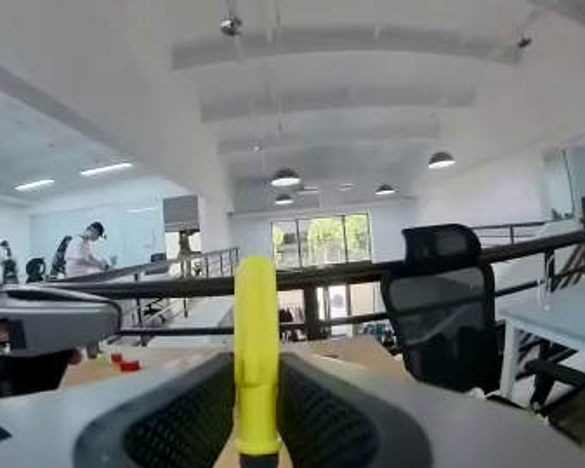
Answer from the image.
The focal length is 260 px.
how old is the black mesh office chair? Can't tell the chair's age from a photo.
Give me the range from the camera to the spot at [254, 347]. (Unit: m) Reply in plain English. 0.11 metres from the camera.
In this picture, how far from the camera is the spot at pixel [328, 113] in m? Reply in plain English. It's 4.83 metres away.
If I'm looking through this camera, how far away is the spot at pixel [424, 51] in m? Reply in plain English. 3.19 metres from the camera.
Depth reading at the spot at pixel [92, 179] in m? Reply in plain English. About 4.61 metres from the camera.
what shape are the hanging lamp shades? Dome-shaped, like half spheres
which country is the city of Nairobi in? Kenya
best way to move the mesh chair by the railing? Hold the backrest and roll it slowly
